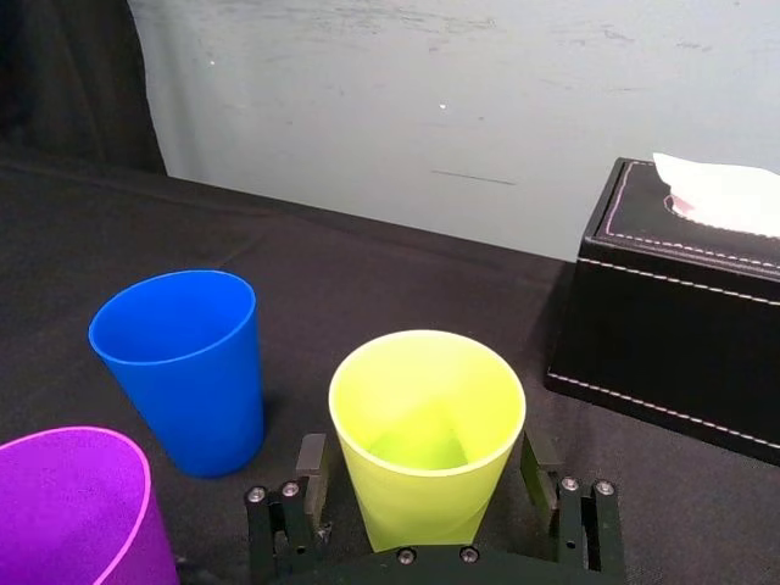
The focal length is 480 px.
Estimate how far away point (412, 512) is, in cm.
14.8
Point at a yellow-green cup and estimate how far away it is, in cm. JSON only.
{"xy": [427, 440], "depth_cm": 18.9}
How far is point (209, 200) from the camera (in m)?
0.483
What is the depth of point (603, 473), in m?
0.224
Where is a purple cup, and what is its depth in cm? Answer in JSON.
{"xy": [73, 505], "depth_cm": 15.5}
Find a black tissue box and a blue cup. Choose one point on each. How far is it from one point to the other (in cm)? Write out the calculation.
Black tissue box: pixel (683, 317), depth ≈ 21.1 cm
Blue cup: pixel (184, 367), depth ≈ 17.2 cm
Offset in the image plane ≈ 20.4 cm
Depth offset = 21.1 - 17.2 = 3.9 cm
Distance = √(offset in the image plane² + depth offset²) = √(20.4² + 3.9²) = 20.8 cm
